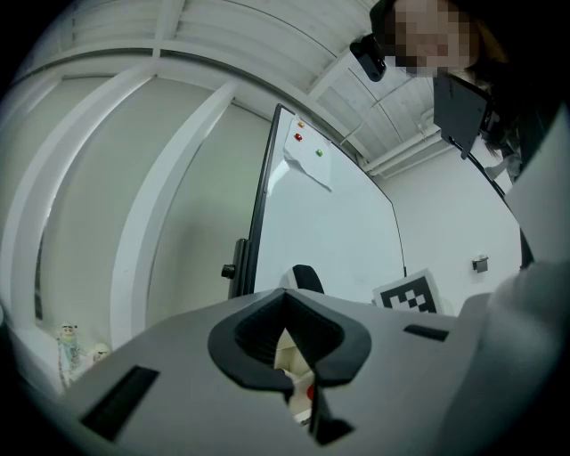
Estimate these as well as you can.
**I want to know how far the surface at (353,236) is from the eraser seen at (308,278).**
The distance is about 0.297 m.

**Distance of the surface at (218,280) relative to the surface at (281,273)?**
The distance is about 0.511 m.

**Camera distance of the eraser seen at (308,278)?**
0.246 m or so.

